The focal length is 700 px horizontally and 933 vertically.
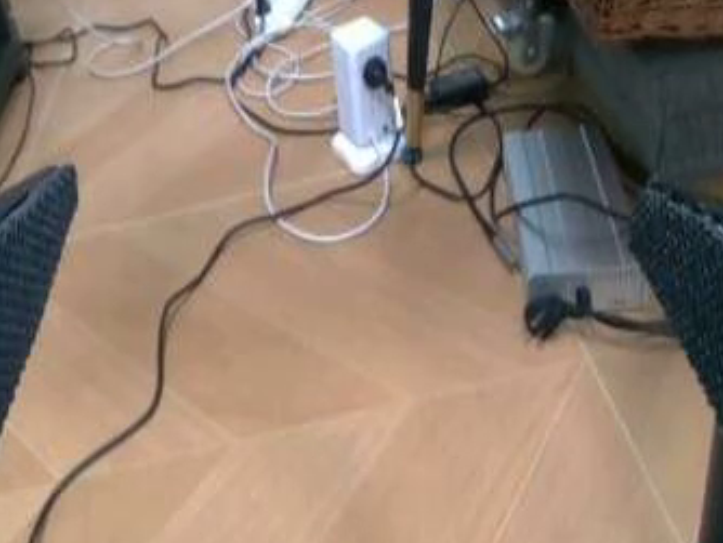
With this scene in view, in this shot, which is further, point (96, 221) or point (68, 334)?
point (96, 221)

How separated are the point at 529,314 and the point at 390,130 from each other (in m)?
0.365

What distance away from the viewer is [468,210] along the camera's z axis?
1.013m

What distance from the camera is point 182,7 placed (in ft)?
5.517

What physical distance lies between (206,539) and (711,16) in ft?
2.657

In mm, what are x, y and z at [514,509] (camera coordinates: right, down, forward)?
(145, 169, 704)

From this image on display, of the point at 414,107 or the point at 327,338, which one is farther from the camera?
the point at 414,107

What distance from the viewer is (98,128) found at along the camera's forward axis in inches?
51.42

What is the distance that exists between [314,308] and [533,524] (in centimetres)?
34.4

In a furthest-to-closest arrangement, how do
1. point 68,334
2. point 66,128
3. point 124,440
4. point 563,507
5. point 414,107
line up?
point 66,128
point 414,107
point 68,334
point 124,440
point 563,507

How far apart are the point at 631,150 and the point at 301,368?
1.792 feet

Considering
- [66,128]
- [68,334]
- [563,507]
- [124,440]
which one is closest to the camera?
[563,507]

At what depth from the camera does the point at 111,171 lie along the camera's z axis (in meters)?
1.193

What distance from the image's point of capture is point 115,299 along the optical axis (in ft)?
3.176

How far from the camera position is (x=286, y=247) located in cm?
100.3

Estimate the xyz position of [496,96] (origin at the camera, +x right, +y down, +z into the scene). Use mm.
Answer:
(230, -226, 1205)

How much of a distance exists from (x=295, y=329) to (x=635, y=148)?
530mm

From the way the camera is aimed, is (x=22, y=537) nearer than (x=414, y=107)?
Yes

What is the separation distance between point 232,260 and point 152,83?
55.0 centimetres

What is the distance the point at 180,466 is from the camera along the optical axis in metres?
0.772

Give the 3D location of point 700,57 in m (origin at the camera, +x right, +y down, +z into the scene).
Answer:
(0.453, -0.217, 0.962)

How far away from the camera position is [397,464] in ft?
2.458

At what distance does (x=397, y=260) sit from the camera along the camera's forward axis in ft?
3.144
